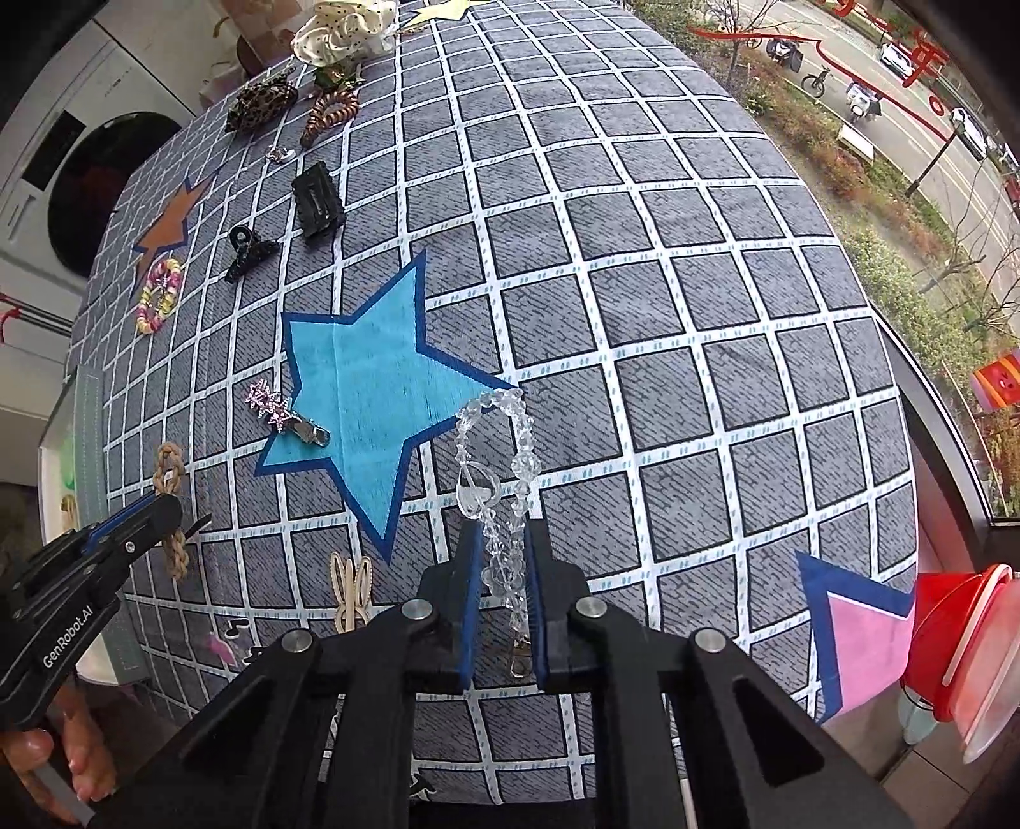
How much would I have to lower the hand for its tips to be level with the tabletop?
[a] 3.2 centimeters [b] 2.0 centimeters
b
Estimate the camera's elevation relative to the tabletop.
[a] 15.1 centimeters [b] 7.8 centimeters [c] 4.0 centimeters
a
